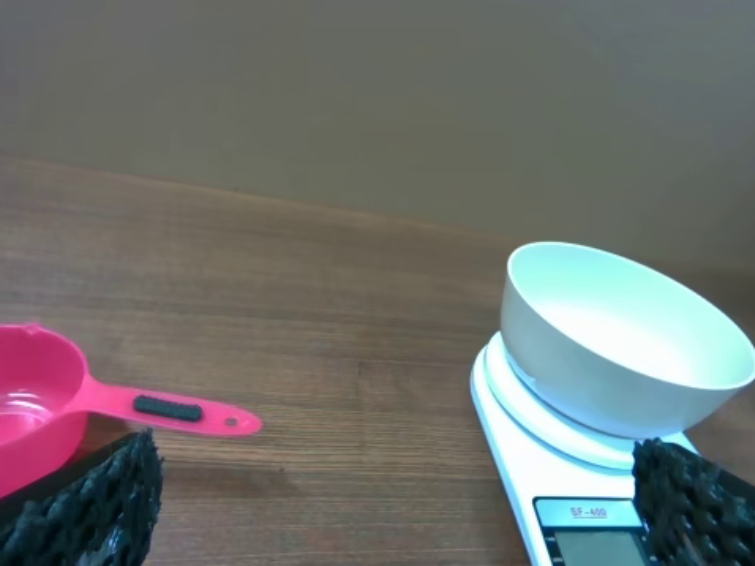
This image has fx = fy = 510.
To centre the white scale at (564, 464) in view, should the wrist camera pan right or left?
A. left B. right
B. right
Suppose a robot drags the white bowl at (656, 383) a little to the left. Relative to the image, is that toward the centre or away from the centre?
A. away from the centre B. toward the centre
B. toward the centre
